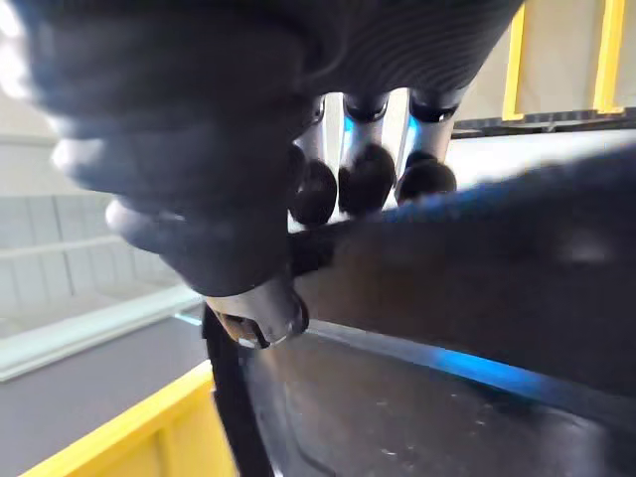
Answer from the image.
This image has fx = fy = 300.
Q1. Is the spot at pixel (556, 334) farther from the camera than the spot at pixel (339, 275)?
A1. no

Q2. Which is farther from the spot the photo was taken from, the spot at pixel (282, 447) or the spot at pixel (568, 428)?
A2. the spot at pixel (282, 447)

Q3. Which has the larger distance to the camera, the spot at pixel (125, 55) or the spot at pixel (368, 431)?
A3. the spot at pixel (368, 431)

Q4. Please tell me the depth of the spot at pixel (462, 397) as seen from the camera.
A4. 9.1 centimeters

Q5. Measure the spot at pixel (556, 334) to the spot at pixel (368, 431), straight line.
A5. 7.3 centimeters

Q6. distance the spot at pixel (125, 55) and the spot at pixel (568, 428)
A6. 12.0 centimeters

Q7. The spot at pixel (282, 447) is how far from the spot at pixel (462, 397)?
A7. 10.0 centimeters

